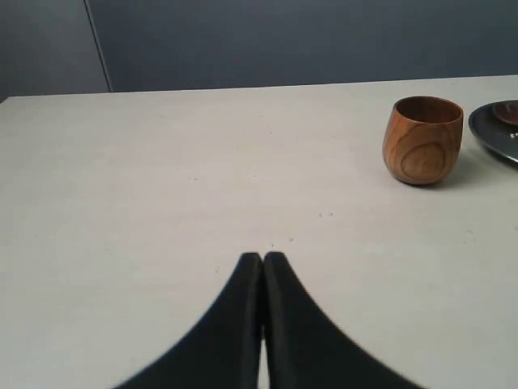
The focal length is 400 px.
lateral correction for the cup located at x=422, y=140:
right
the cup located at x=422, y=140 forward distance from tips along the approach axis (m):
0.274
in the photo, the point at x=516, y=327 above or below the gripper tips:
below
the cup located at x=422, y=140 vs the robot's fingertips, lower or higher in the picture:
higher
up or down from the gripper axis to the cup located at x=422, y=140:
down
